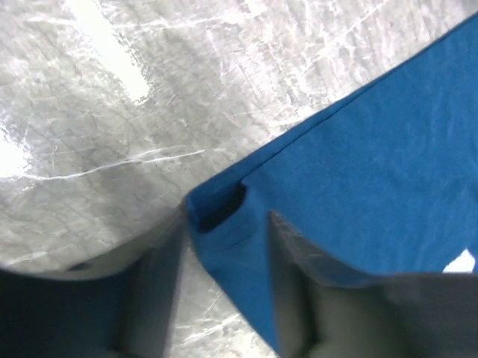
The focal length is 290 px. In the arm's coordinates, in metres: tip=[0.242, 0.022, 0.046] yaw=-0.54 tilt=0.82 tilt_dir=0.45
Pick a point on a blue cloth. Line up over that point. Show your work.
Blue cloth: at (374, 177)
Where the gripper would land: (198, 197)
Gap right in the picture ~ 0.158 m
Gap up in the picture ~ -0.001 m
Picture right, in the arm's axes = (cos(yaw), sin(yaw)) = (cos(-0.54), sin(-0.54)) = (0.858, -0.514)
Picture up, in the arm's axes = (-sin(yaw), cos(yaw)) = (0.514, 0.858)
Move = gap right * picture right + gap up * picture up = 0.158 * (0.858, -0.514) + (-0.001) * (0.514, 0.858) = (0.135, -0.082) m
New position = tip + move = (0.242, 0.022) + (0.135, -0.082) = (0.377, -0.060) m
Distance to move = sqrt(0.135**2 + (-0.082)**2) = 0.158 m
Lined up to begin with (within 0.02 m)? 0.158 >= 0.02, so no
